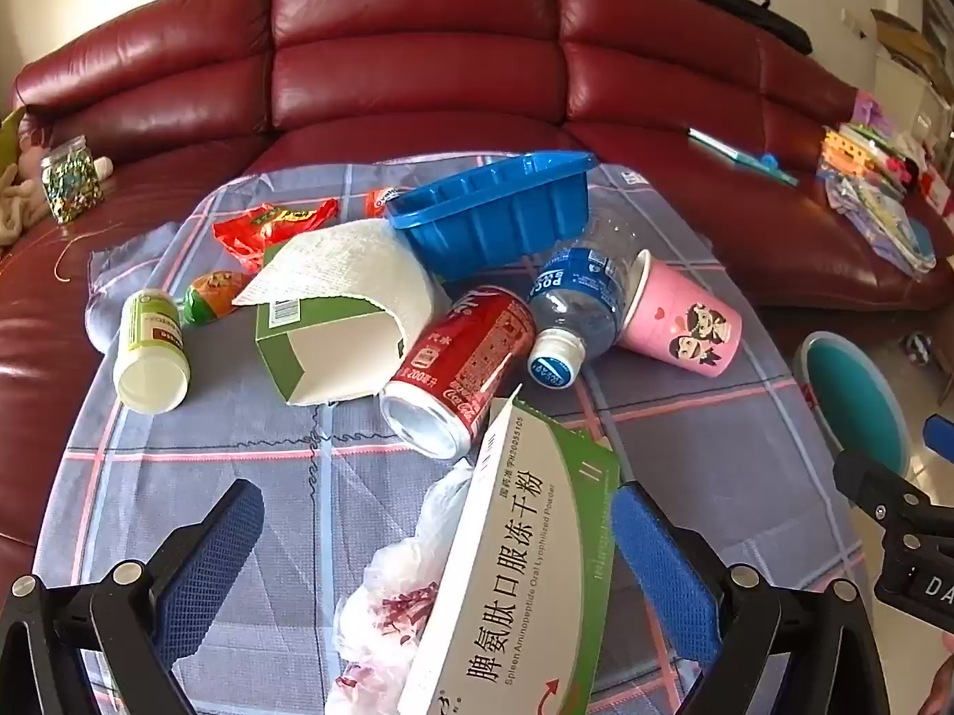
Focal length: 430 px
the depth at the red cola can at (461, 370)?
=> It's 0.208 m away.
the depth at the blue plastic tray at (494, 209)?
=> It's 0.245 m away.
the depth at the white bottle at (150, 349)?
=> It's 0.223 m away.
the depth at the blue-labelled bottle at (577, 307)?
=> It's 0.240 m away.
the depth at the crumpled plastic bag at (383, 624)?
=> It's 0.147 m away.
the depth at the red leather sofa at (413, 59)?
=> It's 0.786 m away.
